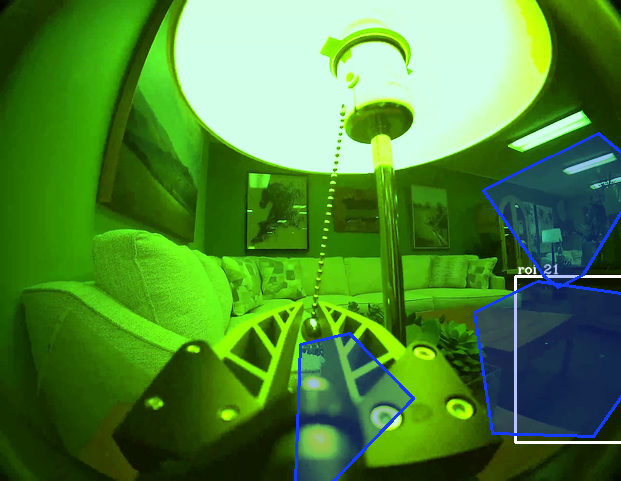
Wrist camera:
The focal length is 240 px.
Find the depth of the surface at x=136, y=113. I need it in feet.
2.6

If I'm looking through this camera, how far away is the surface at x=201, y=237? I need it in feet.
8.1

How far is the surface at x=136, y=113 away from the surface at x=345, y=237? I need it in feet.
8.6

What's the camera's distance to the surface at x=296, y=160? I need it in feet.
0.8

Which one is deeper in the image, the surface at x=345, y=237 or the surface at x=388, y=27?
surface at x=345, y=237

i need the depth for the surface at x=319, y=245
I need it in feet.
9.8

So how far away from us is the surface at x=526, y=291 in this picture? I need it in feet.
8.7

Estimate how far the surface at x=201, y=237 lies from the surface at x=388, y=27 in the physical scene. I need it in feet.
8.6

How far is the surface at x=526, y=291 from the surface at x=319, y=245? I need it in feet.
9.2

